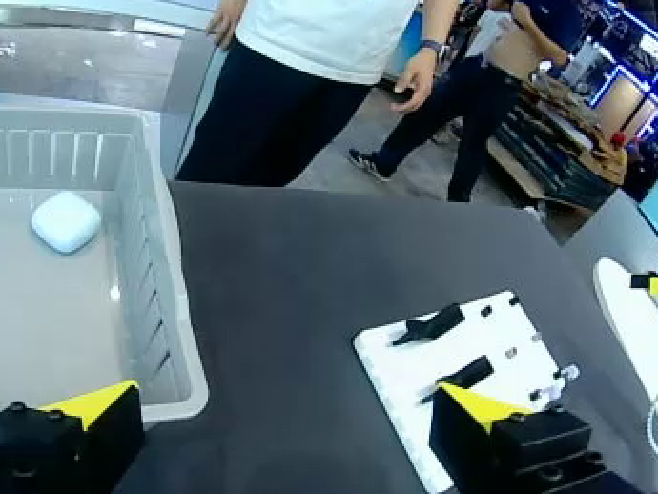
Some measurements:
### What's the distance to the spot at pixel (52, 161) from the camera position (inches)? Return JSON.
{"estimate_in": 10.3}

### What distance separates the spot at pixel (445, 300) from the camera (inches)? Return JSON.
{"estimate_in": 17.4}

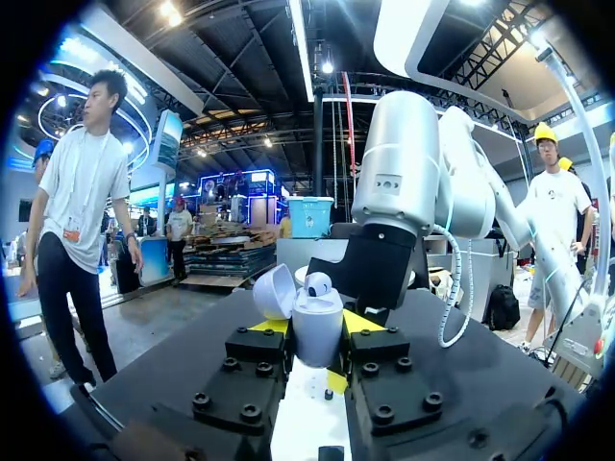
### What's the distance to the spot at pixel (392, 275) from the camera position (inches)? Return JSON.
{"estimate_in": 6.7}

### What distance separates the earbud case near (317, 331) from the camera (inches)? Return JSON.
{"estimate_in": 3.5}

